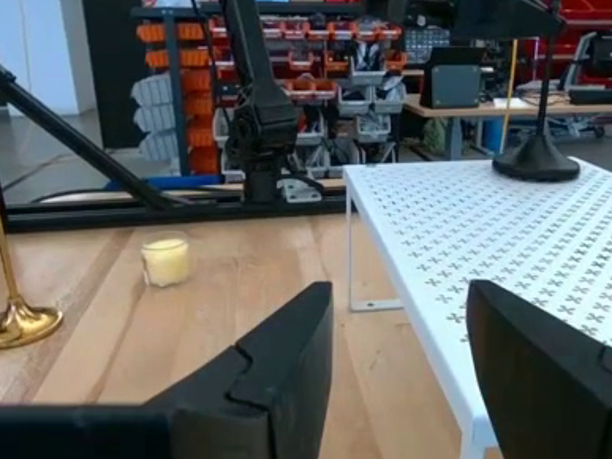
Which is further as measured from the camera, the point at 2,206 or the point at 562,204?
the point at 2,206

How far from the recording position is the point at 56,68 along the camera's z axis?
4541mm

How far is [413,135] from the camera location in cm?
372.7

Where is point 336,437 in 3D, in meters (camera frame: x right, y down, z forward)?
(0.020, 0.135, 0.335)

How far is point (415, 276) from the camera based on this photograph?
0.242 metres

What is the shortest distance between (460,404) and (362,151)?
2418 millimetres

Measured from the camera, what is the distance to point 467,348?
18.4 cm

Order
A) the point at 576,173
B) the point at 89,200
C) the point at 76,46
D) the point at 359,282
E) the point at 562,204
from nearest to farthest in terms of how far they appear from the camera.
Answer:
the point at 562,204, the point at 576,173, the point at 359,282, the point at 89,200, the point at 76,46

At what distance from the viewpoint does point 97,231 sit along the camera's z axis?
721mm

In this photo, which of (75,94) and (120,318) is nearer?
(120,318)

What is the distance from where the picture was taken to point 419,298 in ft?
0.723

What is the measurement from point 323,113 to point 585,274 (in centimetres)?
230.1

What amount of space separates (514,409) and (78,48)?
517.5 cm

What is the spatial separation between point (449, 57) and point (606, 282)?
2297mm

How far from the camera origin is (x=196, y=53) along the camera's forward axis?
2765 mm

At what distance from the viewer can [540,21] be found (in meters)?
0.370

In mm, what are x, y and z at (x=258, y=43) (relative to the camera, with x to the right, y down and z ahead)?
(-62, -248, 683)

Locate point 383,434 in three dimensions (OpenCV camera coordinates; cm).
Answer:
(5.1, 13.3, 33.4)

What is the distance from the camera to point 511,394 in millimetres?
82

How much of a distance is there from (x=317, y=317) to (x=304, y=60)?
95.60 inches

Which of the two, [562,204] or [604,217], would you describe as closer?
[604,217]

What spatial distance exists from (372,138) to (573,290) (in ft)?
7.539

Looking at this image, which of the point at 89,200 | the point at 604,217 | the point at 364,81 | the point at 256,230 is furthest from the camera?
the point at 364,81
